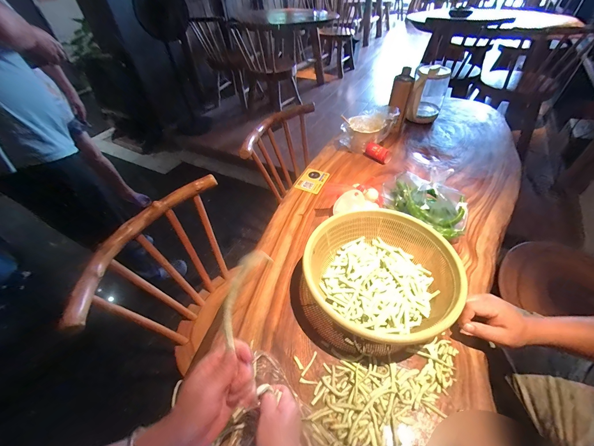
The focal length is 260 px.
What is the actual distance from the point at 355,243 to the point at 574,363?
21.33 inches

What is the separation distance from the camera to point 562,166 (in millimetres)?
1732

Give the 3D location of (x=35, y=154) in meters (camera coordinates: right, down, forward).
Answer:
(-0.904, -0.237, 0.900)

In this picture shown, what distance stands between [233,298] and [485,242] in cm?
68.5

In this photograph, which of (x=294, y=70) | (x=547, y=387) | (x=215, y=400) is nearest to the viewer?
(x=215, y=400)

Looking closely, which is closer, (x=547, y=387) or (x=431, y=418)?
(x=431, y=418)

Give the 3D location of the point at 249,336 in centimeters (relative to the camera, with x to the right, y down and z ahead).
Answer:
(-10.4, 24.8, 56.9)

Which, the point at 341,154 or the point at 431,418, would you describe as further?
the point at 341,154

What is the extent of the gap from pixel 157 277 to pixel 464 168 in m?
1.501

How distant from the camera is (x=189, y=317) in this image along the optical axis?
2.763ft

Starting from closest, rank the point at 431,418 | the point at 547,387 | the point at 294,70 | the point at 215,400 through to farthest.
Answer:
the point at 215,400
the point at 431,418
the point at 547,387
the point at 294,70

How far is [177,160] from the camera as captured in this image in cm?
248.6

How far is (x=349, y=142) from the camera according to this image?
3.431ft

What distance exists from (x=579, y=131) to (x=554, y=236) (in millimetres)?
934

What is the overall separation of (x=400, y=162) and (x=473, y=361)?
2.292ft

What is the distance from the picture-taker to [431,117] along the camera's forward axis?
4.019ft

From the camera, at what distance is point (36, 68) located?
3.462 feet

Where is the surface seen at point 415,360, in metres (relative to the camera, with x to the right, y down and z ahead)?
(0.238, 0.276, 0.522)

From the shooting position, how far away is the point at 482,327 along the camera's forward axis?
0.505 meters

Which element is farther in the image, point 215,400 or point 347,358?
point 347,358

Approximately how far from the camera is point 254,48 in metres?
2.401

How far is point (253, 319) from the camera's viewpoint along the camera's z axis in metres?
0.595

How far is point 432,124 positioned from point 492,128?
0.780 ft
